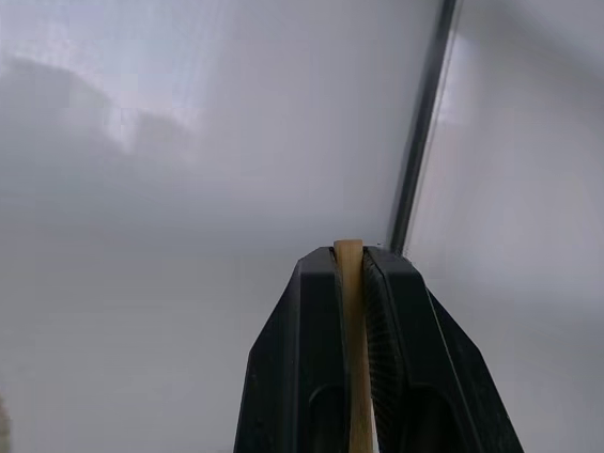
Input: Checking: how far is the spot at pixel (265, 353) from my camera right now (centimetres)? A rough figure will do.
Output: 7 centimetres.
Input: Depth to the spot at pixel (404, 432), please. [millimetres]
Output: 63 millimetres.
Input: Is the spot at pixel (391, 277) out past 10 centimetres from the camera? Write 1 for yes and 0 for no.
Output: 0
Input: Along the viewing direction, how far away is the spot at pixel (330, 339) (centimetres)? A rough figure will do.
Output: 7 centimetres.
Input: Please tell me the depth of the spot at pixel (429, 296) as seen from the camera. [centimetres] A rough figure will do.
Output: 7 centimetres.
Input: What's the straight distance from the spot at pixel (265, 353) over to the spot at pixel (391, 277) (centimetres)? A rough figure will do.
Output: 3 centimetres.
